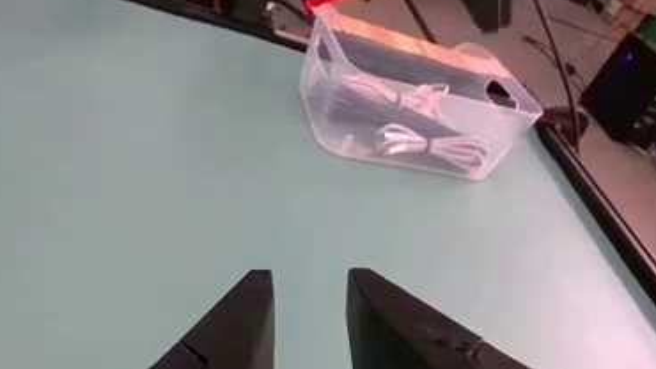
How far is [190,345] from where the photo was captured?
7.3 centimetres

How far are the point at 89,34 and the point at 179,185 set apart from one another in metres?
0.21

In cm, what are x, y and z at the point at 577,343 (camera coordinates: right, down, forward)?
(17.6, 11.3, 42.5)

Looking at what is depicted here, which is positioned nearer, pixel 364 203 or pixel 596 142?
pixel 364 203

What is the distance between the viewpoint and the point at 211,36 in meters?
0.59

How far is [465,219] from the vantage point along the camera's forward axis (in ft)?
1.64

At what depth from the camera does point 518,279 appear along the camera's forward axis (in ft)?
1.51

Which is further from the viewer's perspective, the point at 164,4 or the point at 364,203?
the point at 164,4

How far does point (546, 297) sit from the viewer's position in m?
0.46

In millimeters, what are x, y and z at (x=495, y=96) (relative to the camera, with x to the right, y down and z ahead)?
(169, -89, 611)

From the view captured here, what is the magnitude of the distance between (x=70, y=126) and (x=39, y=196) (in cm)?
7.9

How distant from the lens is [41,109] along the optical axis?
1.307 ft

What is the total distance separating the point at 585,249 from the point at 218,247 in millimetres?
346

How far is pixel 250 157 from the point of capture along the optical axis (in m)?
0.45

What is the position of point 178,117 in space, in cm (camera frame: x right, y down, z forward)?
(-12.1, -5.3, 45.4)

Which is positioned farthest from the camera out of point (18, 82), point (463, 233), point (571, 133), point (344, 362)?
point (571, 133)

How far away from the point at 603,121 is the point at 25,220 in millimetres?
3639

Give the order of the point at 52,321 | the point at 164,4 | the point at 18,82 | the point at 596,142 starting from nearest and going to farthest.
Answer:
the point at 52,321 → the point at 18,82 → the point at 164,4 → the point at 596,142

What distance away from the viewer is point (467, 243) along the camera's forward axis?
47.1 centimetres

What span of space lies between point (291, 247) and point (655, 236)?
2.62 metres

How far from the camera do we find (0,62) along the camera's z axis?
1.386 ft

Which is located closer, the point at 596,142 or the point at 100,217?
the point at 100,217

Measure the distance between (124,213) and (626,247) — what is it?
0.45 metres
